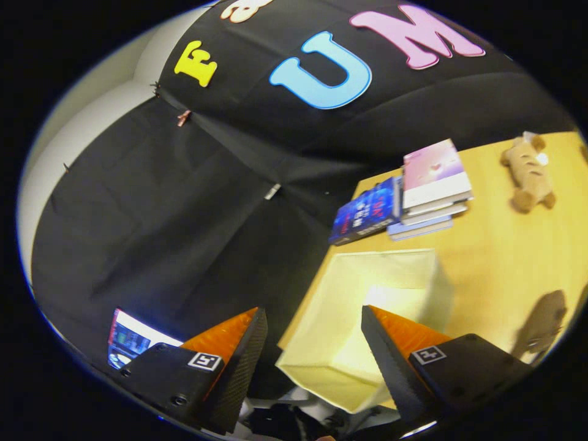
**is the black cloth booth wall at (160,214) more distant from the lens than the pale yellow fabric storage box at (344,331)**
yes

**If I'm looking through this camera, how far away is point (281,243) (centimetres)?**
101.3

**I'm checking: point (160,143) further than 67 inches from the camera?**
no

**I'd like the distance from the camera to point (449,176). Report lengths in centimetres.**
34.8

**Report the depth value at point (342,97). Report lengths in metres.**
0.568

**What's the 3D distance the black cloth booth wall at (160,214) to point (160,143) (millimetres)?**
476

